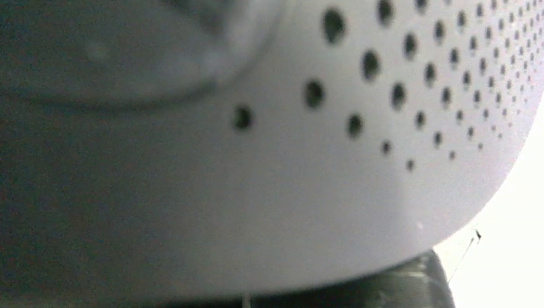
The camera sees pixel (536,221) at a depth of 20 inches.
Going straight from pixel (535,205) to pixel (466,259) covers 6 inches.
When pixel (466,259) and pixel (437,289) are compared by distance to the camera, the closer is pixel (437,289).
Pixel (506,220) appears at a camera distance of 22 inches.
